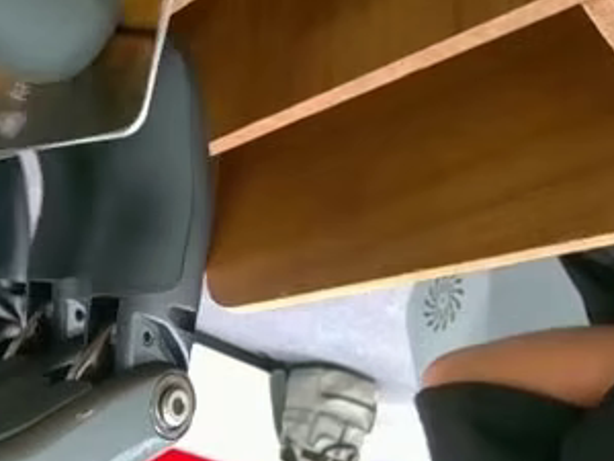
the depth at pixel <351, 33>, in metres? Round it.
0.13m
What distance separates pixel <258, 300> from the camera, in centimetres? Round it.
17cm
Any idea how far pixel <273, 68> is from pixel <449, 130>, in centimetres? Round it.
3cm
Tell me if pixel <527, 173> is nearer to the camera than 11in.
Yes
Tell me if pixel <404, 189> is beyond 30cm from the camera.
No
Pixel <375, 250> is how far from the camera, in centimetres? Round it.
15cm
